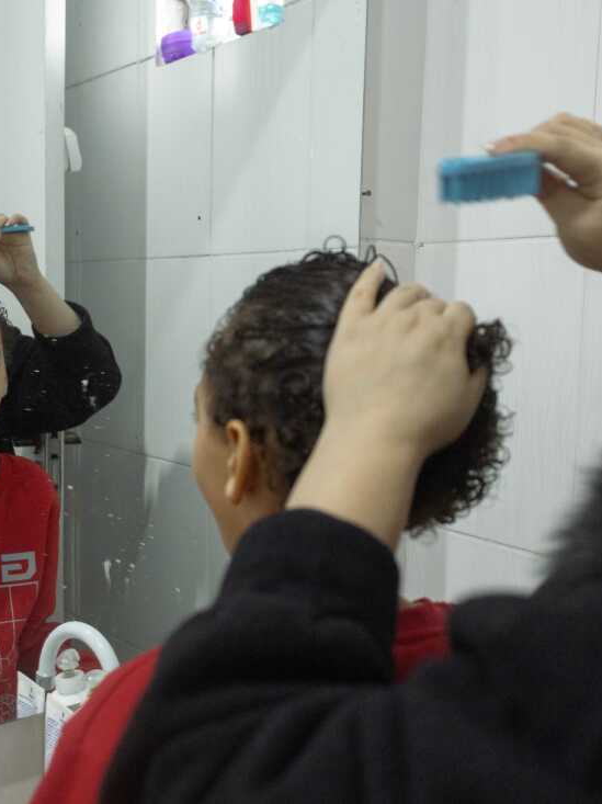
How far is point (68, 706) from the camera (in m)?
1.028
